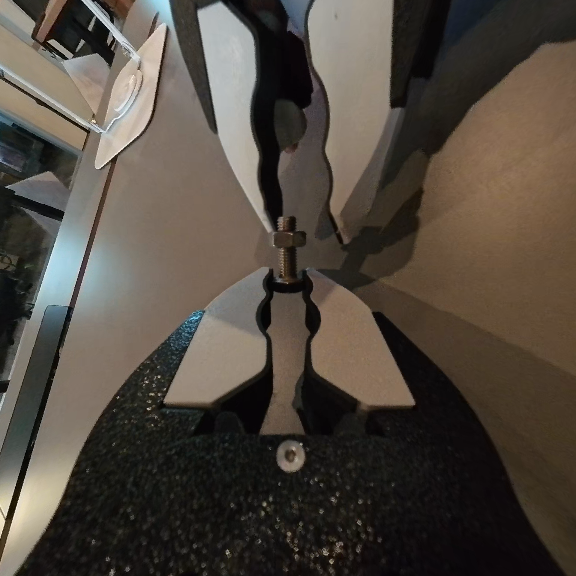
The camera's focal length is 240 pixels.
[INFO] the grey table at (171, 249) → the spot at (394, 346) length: 0.224 metres
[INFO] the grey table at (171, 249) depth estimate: 0.237 metres
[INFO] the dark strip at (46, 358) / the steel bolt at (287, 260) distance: 0.418 metres
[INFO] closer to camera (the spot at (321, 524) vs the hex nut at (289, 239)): the spot at (321, 524)
